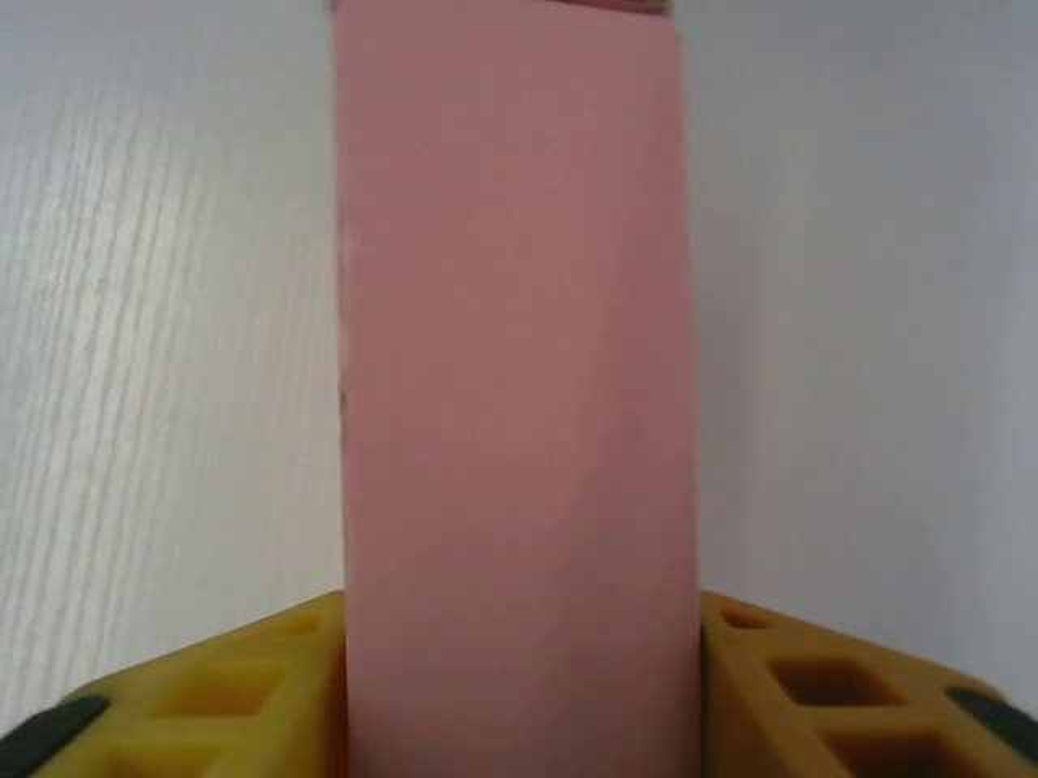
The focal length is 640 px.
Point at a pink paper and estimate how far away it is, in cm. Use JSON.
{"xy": [524, 639], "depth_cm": 7.4}
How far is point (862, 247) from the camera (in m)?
0.19
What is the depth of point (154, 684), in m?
0.07
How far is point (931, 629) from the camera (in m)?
0.19
